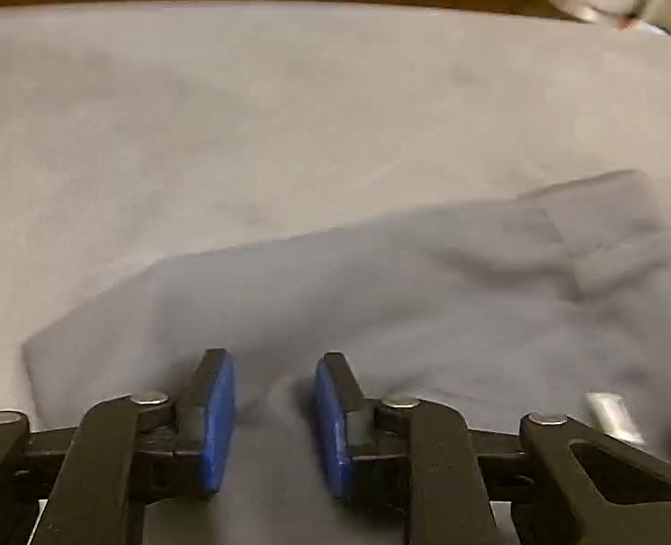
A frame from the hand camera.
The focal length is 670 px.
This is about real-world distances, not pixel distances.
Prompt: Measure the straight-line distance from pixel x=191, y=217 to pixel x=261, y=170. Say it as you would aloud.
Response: Four centimetres.

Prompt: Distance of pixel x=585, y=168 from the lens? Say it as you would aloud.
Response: Thirty-two centimetres.

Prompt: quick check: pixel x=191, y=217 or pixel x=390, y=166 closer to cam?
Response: Pixel x=191, y=217.

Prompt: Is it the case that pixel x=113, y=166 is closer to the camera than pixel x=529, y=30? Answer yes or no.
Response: Yes.

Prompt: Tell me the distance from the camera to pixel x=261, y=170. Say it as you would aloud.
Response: Twenty-six centimetres.

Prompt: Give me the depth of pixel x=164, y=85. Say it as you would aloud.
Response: Twenty-eight centimetres.

